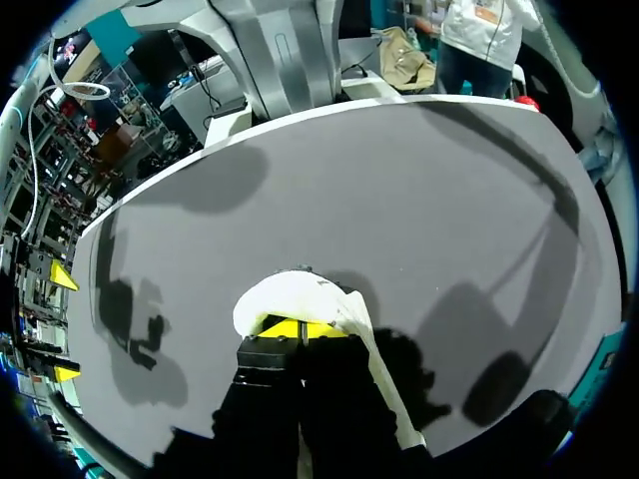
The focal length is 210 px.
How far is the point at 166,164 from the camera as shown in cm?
161.4

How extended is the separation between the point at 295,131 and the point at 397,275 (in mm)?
265

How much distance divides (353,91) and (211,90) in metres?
0.642

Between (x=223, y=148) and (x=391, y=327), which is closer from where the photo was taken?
(x=391, y=327)

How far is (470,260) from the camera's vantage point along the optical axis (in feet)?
0.595

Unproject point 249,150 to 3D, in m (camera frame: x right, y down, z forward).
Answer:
(-0.103, -0.144, 0.310)

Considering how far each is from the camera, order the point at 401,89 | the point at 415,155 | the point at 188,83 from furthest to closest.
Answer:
the point at 401,89
the point at 188,83
the point at 415,155

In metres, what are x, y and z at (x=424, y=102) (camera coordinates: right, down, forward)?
(0.215, -0.262, 0.300)

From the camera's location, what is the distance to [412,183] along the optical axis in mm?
232

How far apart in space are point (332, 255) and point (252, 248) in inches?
3.63

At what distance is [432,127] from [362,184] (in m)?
0.179

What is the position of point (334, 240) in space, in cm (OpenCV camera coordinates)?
(2.3, 0.2, 22.0)

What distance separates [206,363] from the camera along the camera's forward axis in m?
0.187

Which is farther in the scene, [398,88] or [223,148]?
[398,88]

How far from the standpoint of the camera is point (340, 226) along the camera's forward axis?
226mm

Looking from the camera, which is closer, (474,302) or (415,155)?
(474,302)

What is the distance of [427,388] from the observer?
0.141m

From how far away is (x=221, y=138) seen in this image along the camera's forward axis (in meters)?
0.707

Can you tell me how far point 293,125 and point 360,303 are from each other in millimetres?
295

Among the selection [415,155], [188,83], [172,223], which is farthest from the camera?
[188,83]

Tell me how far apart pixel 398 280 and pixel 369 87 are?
2.801 feet

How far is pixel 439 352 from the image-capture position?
154mm

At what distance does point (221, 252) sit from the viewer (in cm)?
24.0
